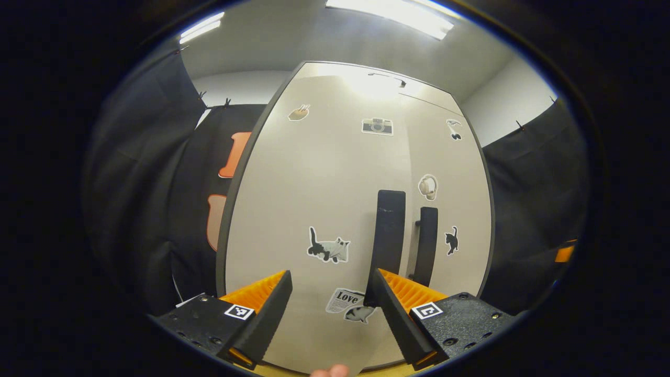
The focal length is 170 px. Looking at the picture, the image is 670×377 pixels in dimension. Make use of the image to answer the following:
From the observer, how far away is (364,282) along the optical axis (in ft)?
0.63

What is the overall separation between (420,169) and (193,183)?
88.6 cm

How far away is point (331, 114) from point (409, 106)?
0.19 meters

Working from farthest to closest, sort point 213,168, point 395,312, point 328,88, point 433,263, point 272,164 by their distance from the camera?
point 213,168 > point 328,88 > point 272,164 > point 433,263 > point 395,312

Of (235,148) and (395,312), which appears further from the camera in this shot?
(235,148)

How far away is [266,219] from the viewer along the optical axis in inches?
8.22

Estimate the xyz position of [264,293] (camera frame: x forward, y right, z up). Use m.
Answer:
(0.094, -0.051, -0.086)

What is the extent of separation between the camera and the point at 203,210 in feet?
1.93

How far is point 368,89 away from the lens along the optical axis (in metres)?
0.32

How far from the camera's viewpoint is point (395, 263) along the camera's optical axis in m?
0.16

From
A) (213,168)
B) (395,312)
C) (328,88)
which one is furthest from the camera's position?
(213,168)

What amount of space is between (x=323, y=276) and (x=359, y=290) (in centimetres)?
5.5

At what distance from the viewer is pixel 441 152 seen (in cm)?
27.2

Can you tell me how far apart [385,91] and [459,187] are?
298 millimetres

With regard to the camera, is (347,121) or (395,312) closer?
(395,312)

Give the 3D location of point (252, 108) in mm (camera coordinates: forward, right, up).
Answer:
(816, -490, 570)

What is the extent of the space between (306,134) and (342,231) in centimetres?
17.9

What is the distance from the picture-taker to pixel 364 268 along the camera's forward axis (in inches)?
7.80

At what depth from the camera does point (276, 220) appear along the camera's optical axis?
210mm

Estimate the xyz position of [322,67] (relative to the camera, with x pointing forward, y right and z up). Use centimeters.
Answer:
(35.5, -3.2, 40.2)

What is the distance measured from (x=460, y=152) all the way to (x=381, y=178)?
225 mm

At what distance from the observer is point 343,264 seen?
19.8 cm
